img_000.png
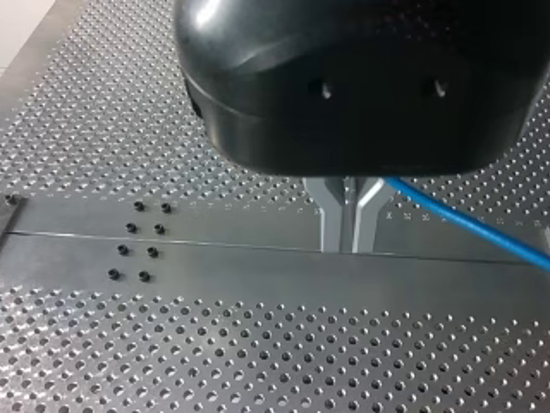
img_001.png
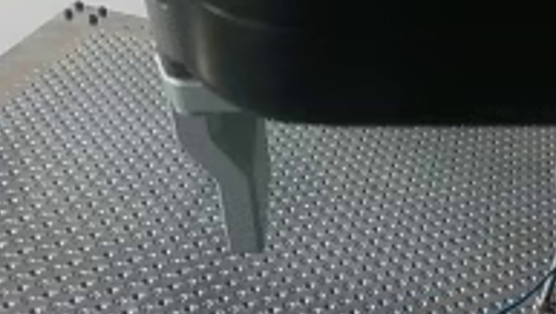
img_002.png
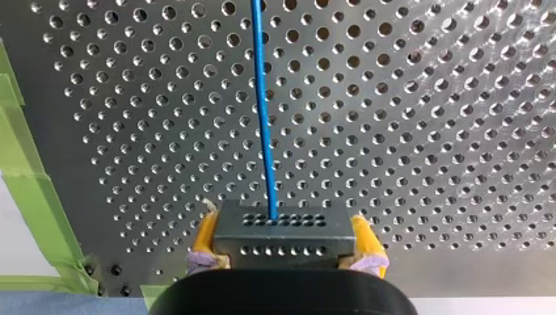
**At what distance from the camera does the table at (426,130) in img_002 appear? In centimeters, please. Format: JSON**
{"answer_cm": 29}

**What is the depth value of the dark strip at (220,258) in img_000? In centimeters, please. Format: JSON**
{"answer_cm": 54}

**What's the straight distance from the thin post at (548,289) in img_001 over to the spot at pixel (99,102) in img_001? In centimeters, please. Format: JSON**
{"answer_cm": 49}

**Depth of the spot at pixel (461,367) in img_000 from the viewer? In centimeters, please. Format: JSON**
{"answer_cm": 45}

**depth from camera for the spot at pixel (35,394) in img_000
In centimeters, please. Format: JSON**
{"answer_cm": 45}

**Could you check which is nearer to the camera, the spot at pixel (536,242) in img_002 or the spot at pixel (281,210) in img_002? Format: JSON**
{"answer": "spot at pixel (281,210) in img_002"}

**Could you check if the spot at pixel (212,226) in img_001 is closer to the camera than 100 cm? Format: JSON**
{"answer": true}

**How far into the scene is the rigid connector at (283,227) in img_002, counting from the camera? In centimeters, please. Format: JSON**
{"answer_cm": 12}

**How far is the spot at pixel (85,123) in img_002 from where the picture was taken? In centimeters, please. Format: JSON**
{"answer_cm": 31}

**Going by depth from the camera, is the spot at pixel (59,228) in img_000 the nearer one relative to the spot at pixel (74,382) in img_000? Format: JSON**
{"answer": false}

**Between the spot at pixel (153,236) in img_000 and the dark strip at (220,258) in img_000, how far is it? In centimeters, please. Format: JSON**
{"answer_cm": 8}

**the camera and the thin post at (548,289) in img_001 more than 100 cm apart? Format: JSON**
{"answer": false}

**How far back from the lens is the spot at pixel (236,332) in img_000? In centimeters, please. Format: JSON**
{"answer_cm": 48}

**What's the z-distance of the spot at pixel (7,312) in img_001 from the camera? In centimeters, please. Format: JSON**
{"answer_cm": 63}

